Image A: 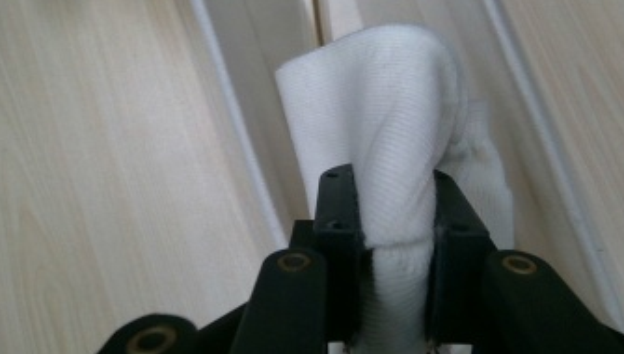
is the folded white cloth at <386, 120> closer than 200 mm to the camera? Yep.
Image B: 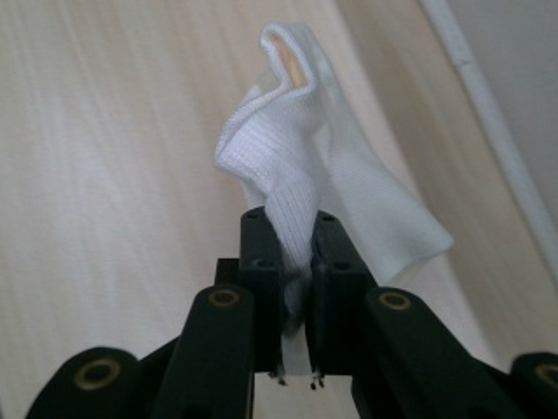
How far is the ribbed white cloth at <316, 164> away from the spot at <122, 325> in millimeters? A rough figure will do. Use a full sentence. The actual distance between the ribbed white cloth at <316, 164> and the spot at <122, 325> is close to 109 mm.
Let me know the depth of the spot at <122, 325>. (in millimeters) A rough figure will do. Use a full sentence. From the viewpoint of this photo, the spot at <122, 325> is 159 mm away.
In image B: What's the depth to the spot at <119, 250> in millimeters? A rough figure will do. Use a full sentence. The spot at <119, 250> has a depth from the camera of 164 mm.
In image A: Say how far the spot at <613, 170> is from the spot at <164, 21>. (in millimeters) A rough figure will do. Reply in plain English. Straight-line distance, the spot at <613, 170> to the spot at <164, 21>: 289 mm.
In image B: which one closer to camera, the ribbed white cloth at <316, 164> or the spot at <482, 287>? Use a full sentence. Measured from the camera, the closer of the ribbed white cloth at <316, 164> and the spot at <482, 287> is the ribbed white cloth at <316, 164>.
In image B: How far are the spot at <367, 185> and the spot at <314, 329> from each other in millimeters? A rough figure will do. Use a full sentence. Measured point to point, the spot at <367, 185> and the spot at <314, 329> are 59 mm apart.
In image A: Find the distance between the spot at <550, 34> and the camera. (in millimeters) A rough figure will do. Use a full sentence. The z-distance from the camera to the spot at <550, 34> is 227 mm.
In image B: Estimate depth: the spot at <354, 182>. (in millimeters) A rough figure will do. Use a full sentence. The z-distance from the camera to the spot at <354, 182> is 125 mm.
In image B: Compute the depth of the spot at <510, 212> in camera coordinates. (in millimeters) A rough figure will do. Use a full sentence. Relative to the camera, the spot at <510, 212> sits at a depth of 173 mm.
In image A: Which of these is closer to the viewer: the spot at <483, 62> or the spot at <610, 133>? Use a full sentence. In the comparison between the spot at <483, 62> and the spot at <610, 133>, the closer to the camera is the spot at <483, 62>.
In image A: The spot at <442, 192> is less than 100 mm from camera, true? Yep.
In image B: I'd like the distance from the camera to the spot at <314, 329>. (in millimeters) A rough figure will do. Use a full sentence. From where the picture was taken, the spot at <314, 329> is about 79 mm away.
